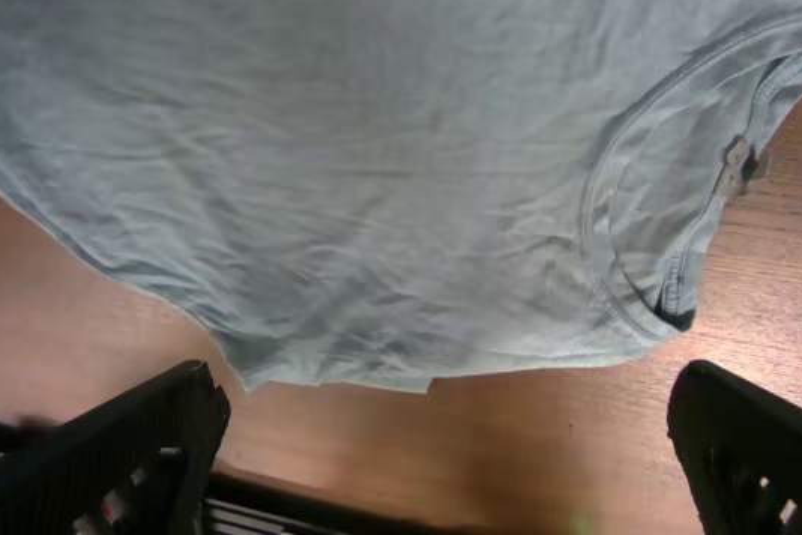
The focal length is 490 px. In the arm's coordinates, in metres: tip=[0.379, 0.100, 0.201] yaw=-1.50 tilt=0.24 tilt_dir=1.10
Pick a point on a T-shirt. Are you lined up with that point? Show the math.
T-shirt: at (404, 176)
Spot straight below the gripper: (518, 215)
Error right in the image ≈ -0.071 m
Error up in the image ≈ 0.021 m
Image right, in the arm's axes = (cos(yaw), sin(yaw)) = (cos(-1.50), sin(-1.50)) = (0.071, -0.997)
Image up, in the arm's axes = (-sin(yaw), cos(yaw)) = (0.997, 0.071)
Move = error right · image right + error up · image up = -0.071 · (0.071, -0.997) + 0.021 · (0.997, 0.071) = (0.016, 0.072) m
Goal = tip + move = (0.379, 0.100) + (0.016, 0.072) = (0.395, 0.172) m
Distance to move = √(0.016² + 0.072²) = 0.074 m
Lined up (within 0.02 m)? 0.074 ≥ 0.02, so no
